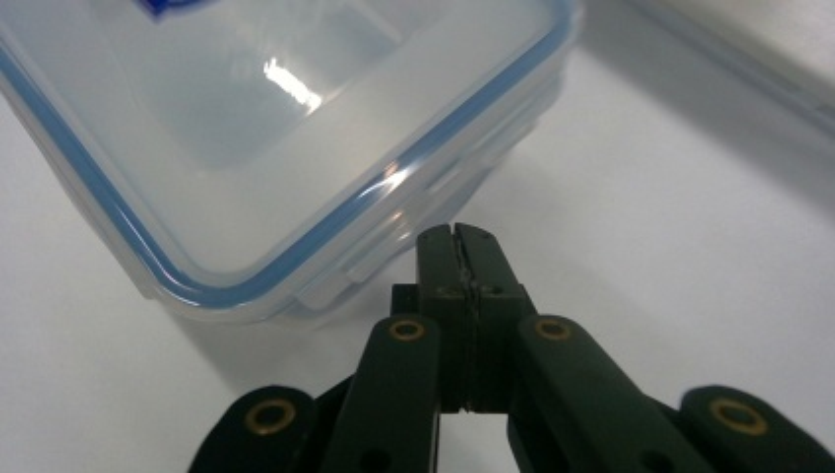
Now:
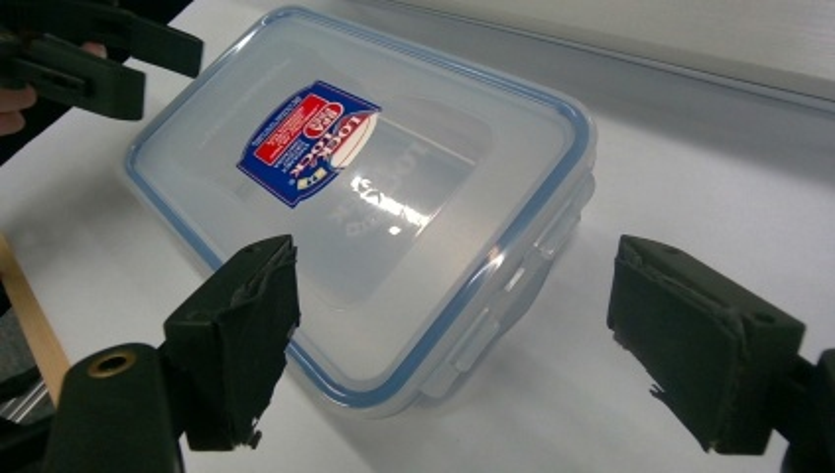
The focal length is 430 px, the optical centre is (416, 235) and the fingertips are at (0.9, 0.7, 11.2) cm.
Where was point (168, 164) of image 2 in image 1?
out of view
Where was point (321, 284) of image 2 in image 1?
[182, 133]
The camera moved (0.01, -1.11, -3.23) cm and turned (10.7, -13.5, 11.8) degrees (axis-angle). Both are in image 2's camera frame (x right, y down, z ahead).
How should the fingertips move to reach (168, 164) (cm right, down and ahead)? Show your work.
Same point in image 1: out of view, so can't triangulate
Depth by eye ≈ 19.8 cm
Right of the camera ≈ -11.6 cm
Down from the camera ≈ -3.3 cm
Offset = (right, down, depth) − fingertips = (-11.6, -3.3, 19.8) − (0.9, 0.7, 11.2) = (-12.5, -4.0, 8.6) cm
Between the fingers? no
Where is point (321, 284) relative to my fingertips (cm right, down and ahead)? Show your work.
Same point in image 1: (182, 133)
Lens distortion: small
With the camera's turn undone = (182, 133) rotated by (-10.7, 13.5, -11.8) degrees = (297, 255)
Shift in y = 255 − 284 = -29 px
Pixels from centre = 255 − 235 = 20 px
Depth = (focal length × move down − pixels from centre × move ahead) ÷ shift = (430 × (-1.11) − 20 × (-3.23)) ÷ (-29) = (-477.3 − (-64.6)) ÷ (-29) = -412.7 ÷ (-29) = 14.2 cm
Right of the camera = (x − centre x) × depth ÷ focal length = (321 − 416) × 14.2 ÷ 430 = -3.1 cm
Down from the camera = (y − centre y) × depth ÷ focal length = (284 − 235) × 14.2 ÷ 430 = 1.6 cm
Offset = (right, down, depth) − fingertips = (-3.1, 1.6, 14.2) − (0.9, 0.7, 11.2) = (-4.0, 0.9, 3.0) cm
Between the fingers? no
